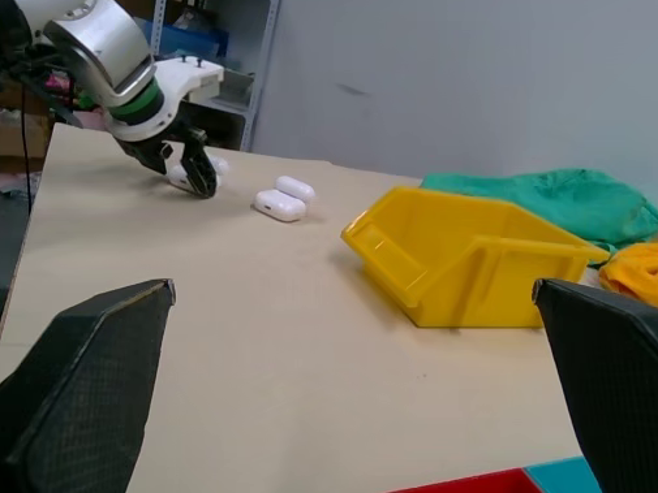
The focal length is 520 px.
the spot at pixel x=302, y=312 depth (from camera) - 36.5 centimeters.
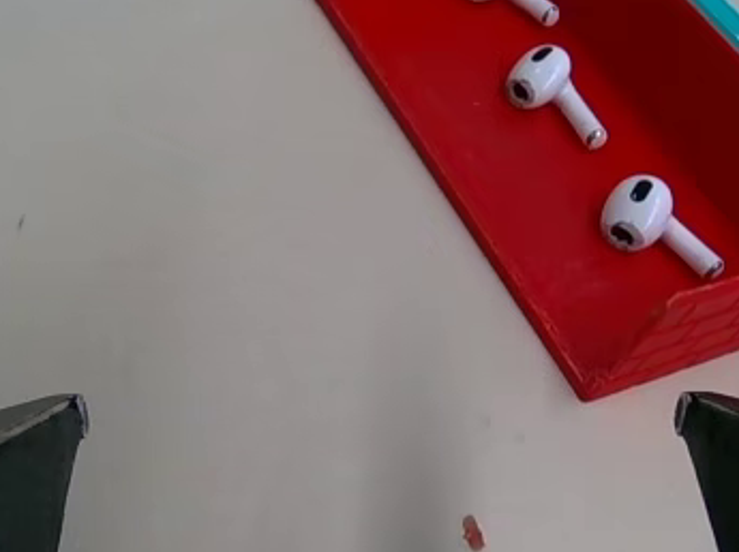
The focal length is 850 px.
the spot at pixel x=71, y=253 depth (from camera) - 17.5 centimeters.
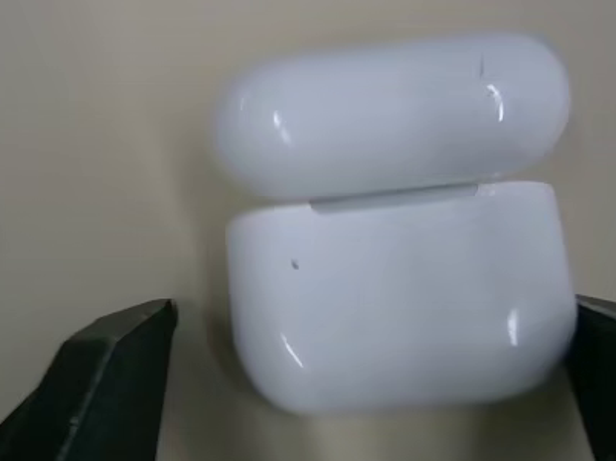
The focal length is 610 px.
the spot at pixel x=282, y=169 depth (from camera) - 9.1 centimeters.
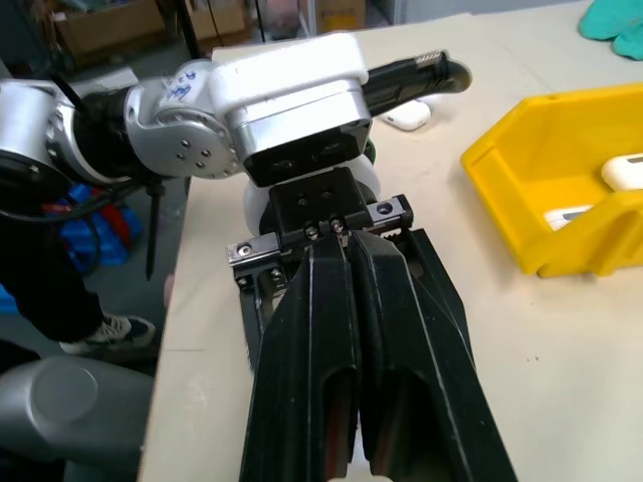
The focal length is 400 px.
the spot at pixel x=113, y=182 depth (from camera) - 27.4 centimeters.
